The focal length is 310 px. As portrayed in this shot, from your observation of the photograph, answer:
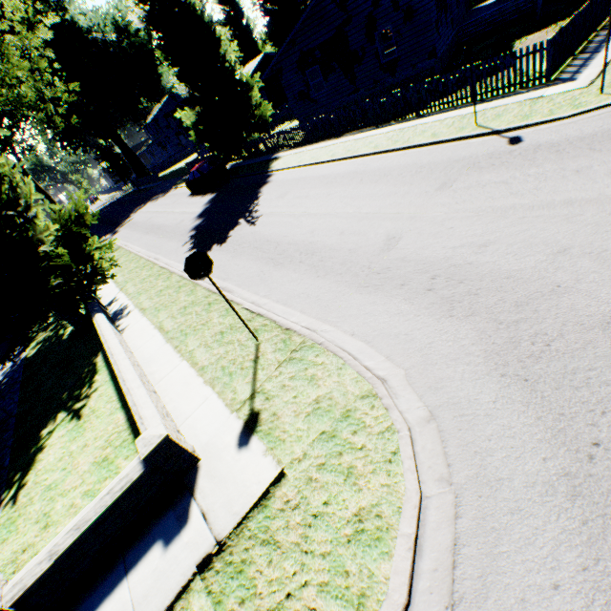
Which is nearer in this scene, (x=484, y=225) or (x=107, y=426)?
(x=484, y=225)

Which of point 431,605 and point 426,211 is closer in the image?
point 431,605

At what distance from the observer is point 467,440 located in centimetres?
362

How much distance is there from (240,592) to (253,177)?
20.5 m

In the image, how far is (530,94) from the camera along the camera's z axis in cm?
1023

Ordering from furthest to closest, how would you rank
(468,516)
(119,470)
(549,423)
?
(119,470), (549,423), (468,516)

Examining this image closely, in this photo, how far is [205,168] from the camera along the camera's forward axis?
22.7m

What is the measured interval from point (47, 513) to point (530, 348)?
864 cm

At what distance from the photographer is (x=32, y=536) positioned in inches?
214

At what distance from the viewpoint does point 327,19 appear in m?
18.6

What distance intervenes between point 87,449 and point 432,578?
6981 mm

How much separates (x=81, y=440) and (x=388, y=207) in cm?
968

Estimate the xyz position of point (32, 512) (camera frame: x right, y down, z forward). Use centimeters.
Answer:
(-524, 397, 588)

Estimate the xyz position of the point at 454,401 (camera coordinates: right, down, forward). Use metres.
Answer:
(1.96, 1.26, 4.01)

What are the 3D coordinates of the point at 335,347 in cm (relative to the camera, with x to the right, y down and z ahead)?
(54, 77, 551)

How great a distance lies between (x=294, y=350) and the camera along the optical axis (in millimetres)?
5922

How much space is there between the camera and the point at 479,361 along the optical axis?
4.27 m

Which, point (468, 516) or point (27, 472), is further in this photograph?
point (27, 472)

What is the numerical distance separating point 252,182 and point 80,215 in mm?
9837

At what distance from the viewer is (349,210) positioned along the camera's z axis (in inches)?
386

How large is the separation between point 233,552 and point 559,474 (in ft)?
12.3

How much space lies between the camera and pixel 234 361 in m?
6.48

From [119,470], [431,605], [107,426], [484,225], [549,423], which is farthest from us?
[107,426]
